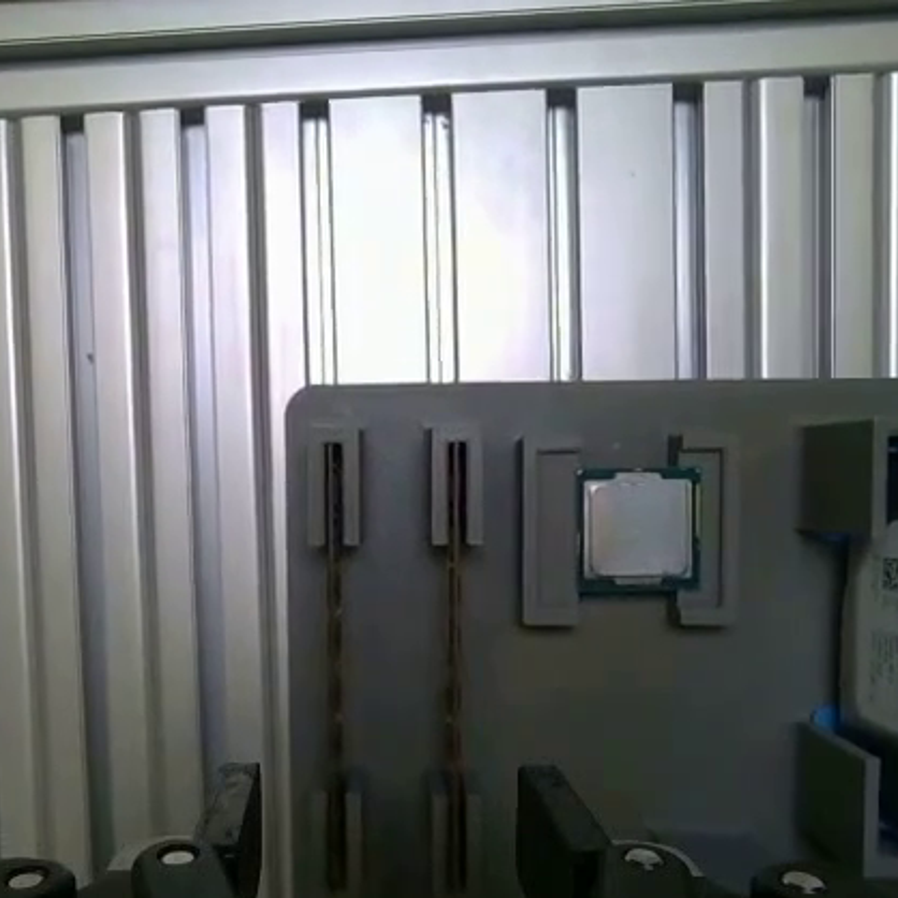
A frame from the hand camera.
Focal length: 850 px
Q: Please report the distance between the lens and the square silver CPU chip at (641, 546).
A: 25.3cm
Q: Could you tell me the width of the square silver CPU chip at (641, 546)?
A: 3.5cm
